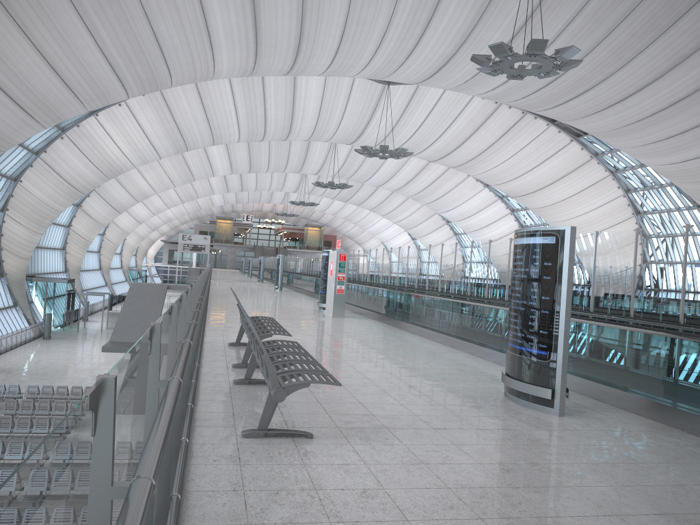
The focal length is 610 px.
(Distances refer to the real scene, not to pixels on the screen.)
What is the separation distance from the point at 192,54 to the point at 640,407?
25259 millimetres

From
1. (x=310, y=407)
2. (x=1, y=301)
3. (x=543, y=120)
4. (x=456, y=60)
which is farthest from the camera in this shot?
(x=543, y=120)

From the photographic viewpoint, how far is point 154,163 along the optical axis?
58389 mm

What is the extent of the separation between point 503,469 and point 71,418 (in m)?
3.78

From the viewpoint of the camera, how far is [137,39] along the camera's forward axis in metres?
24.7

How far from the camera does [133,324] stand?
2511 cm

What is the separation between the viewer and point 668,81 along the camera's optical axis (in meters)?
29.5

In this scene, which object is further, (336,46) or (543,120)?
(543,120)

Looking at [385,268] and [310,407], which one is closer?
[310,407]

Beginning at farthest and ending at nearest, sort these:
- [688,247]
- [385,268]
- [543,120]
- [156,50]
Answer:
[543,120], [156,50], [385,268], [688,247]

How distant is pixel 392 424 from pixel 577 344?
3503mm

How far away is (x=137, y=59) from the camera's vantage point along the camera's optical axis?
25.9 meters

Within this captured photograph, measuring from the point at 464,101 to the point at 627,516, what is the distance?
139ft

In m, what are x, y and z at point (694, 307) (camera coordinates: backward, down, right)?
(-7.78, 0.57, 4.42)

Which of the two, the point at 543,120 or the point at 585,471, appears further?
the point at 543,120

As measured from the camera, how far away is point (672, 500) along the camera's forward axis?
149 inches

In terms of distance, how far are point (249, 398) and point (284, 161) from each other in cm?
5918

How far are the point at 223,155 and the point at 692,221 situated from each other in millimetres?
41777

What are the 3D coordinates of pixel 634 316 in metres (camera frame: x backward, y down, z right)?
(-8.86, 0.79, 4.15)

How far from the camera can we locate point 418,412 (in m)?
5.72

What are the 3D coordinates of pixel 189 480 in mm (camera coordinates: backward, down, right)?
(-3555, 1277, -944)

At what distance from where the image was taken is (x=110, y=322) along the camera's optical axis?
4833 cm

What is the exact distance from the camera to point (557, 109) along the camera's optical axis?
34331mm
